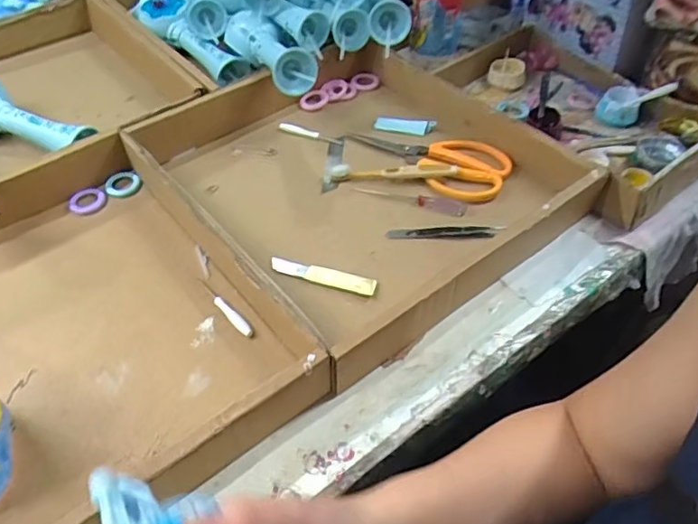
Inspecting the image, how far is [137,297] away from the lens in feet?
1.709

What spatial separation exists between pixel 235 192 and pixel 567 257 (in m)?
0.346

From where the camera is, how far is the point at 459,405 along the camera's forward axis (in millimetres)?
466

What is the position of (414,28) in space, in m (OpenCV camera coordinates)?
(0.082, -0.296, 0.732)

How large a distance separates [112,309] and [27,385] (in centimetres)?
9.1

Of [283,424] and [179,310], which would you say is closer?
[283,424]

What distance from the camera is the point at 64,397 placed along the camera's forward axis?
17.75 inches

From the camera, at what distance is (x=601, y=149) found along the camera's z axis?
66.2 cm

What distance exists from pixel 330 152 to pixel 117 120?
279mm

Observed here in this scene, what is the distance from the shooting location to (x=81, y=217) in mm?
602

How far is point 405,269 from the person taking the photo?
21.24 inches

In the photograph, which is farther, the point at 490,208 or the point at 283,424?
the point at 490,208

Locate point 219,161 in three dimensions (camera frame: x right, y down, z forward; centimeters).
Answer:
(-14.8, -11.5, 65.5)

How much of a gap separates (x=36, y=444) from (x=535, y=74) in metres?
0.714

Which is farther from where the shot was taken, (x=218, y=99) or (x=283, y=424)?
(x=218, y=99)

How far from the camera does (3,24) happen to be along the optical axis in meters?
0.763

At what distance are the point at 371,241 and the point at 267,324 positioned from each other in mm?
141

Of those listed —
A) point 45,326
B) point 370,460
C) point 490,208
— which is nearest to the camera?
point 370,460

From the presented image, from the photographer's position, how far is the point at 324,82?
75.0 cm

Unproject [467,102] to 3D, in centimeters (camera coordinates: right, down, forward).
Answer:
(14.2, -19.1, 69.3)

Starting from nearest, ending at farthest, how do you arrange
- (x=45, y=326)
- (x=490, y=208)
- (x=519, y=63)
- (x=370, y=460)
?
1. (x=370, y=460)
2. (x=45, y=326)
3. (x=490, y=208)
4. (x=519, y=63)

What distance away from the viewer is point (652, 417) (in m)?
0.313

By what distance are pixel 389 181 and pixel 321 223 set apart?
0.302 ft
